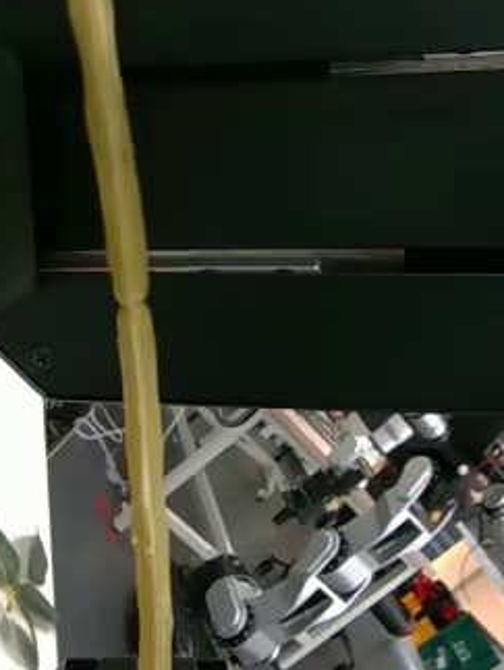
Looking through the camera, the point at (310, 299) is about 0.104 m away.
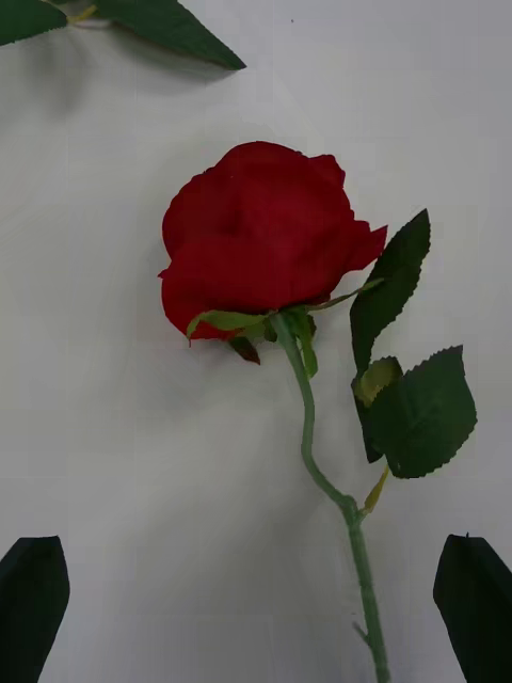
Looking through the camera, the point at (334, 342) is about 0.219 m away.
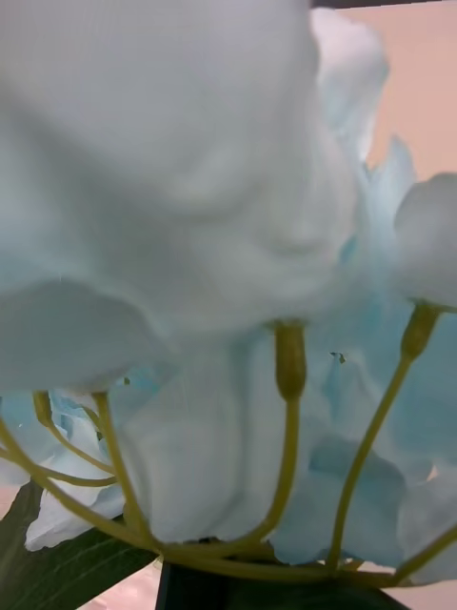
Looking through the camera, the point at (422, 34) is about 0.284 m away.
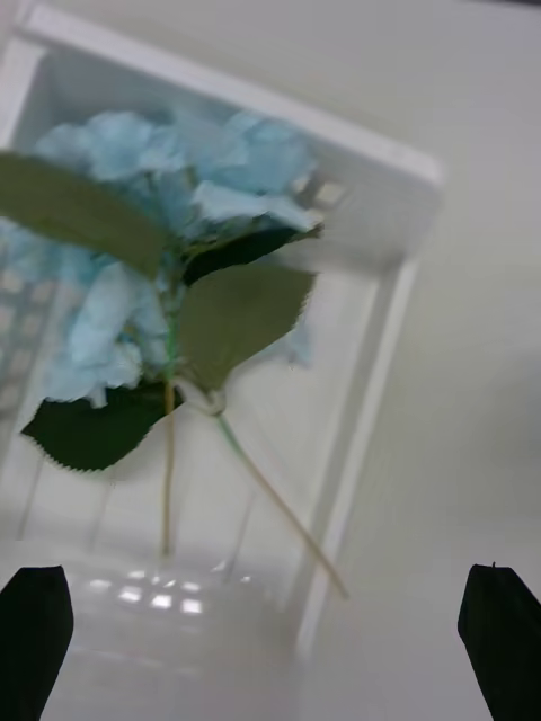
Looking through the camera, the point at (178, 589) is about 0.342 m away.
